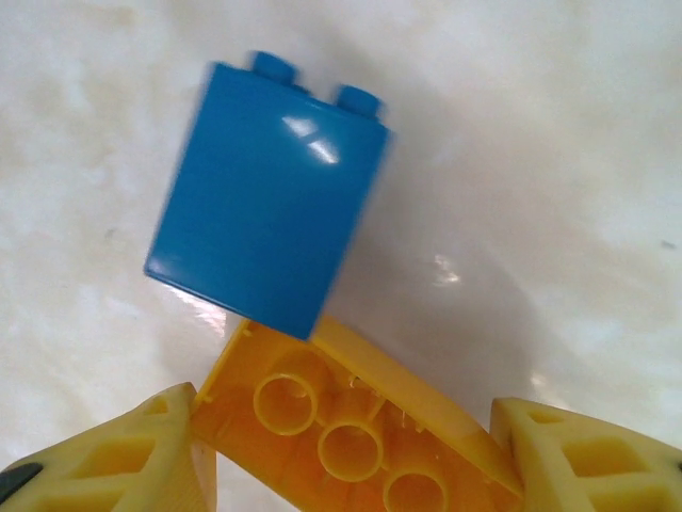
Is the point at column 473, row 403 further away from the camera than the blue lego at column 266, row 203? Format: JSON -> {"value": true}
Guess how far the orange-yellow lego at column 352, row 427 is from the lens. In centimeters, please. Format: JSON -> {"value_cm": 8.3}
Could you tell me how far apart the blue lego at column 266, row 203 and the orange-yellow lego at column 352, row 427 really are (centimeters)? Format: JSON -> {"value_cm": 4.7}
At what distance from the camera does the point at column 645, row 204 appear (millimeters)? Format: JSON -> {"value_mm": 94}
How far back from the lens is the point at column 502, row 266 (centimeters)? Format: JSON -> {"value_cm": 9.9}
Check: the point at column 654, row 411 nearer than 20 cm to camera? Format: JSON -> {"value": true}
